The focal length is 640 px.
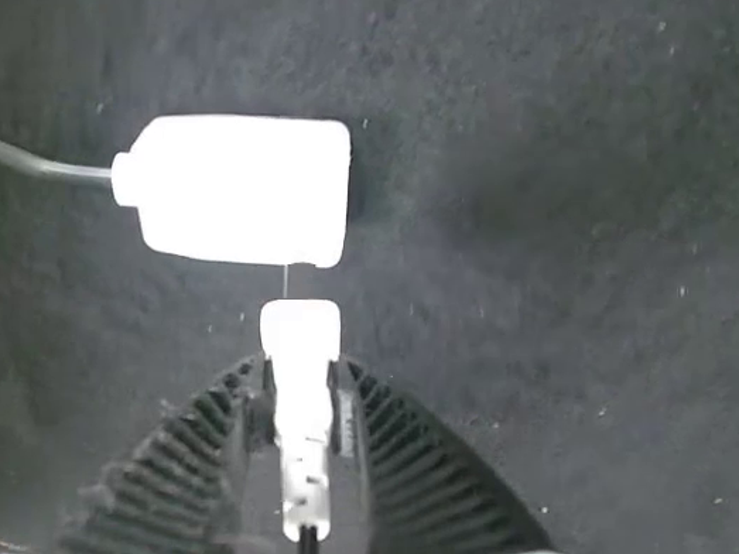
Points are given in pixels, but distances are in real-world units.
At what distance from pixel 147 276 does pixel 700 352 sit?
157 mm

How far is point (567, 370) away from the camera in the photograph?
0.19 metres

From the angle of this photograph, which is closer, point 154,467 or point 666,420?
point 154,467

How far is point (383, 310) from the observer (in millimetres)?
182

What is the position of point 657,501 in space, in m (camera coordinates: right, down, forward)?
(0.097, 0.075, 0.220)

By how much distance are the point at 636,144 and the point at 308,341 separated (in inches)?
3.54

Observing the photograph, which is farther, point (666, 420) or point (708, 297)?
point (666, 420)

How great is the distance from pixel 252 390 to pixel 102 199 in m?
0.08

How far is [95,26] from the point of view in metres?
0.14

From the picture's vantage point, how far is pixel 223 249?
0.15 meters

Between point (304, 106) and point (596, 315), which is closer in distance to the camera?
point (304, 106)

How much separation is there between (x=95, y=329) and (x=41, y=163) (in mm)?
54

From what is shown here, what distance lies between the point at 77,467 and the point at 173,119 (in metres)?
0.14

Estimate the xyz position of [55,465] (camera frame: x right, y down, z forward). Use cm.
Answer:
(-11.3, 6.8, 22.6)

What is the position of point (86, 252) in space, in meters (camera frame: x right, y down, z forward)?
(-0.078, -0.007, 0.175)

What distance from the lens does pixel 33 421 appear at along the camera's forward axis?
214mm

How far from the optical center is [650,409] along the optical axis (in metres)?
0.20

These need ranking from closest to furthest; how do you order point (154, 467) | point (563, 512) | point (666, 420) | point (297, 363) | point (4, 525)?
1. point (154, 467)
2. point (297, 363)
3. point (666, 420)
4. point (563, 512)
5. point (4, 525)

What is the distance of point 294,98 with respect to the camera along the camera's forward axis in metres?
0.15

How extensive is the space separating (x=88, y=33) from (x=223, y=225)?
5.3 cm

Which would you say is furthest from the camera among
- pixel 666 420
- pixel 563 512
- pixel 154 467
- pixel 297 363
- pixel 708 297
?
pixel 563 512

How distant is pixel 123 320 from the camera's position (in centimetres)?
18.8

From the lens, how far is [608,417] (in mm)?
201
